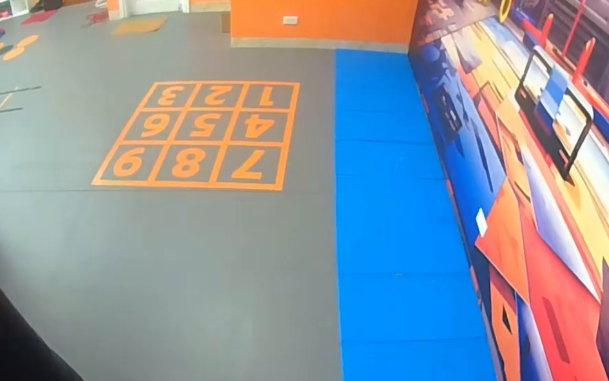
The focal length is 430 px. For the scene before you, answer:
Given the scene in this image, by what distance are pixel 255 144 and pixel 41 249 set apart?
1390mm

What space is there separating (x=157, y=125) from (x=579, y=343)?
2.626m

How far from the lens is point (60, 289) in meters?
1.700

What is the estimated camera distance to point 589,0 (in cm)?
92.9

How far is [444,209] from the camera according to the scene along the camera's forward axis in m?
2.091

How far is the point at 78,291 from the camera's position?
1.692 m

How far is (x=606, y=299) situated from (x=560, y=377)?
1.070ft

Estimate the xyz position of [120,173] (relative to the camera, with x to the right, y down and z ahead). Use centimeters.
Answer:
(-108.9, -11.3, 232.5)

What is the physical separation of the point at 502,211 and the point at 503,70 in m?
0.584

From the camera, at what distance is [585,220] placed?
3.193ft

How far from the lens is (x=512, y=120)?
1457 millimetres

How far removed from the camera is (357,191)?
2219mm

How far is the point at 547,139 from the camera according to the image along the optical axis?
1197 millimetres

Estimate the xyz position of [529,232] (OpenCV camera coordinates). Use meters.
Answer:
(0.763, 0.136, 1.299)

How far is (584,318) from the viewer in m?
0.931

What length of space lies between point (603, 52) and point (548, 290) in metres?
0.749

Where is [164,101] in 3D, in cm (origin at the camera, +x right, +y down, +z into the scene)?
(-102.6, -63.7, 289.6)
